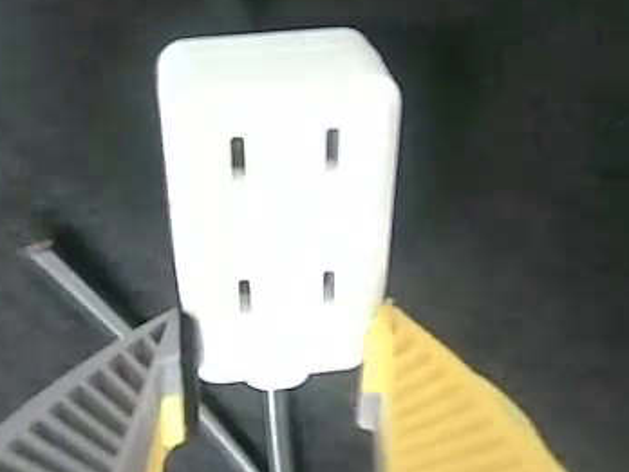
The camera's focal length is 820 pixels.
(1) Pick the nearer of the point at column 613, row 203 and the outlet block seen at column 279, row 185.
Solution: I'd say the outlet block seen at column 279, row 185.
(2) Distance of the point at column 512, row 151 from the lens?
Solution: The point at column 512, row 151 sits about 12.8 cm away.
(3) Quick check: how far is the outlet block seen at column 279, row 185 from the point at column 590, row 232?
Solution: I'd say 6.0 cm.
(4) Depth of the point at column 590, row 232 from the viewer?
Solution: Looks like 13.5 cm.
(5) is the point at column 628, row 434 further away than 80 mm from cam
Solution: Yes.
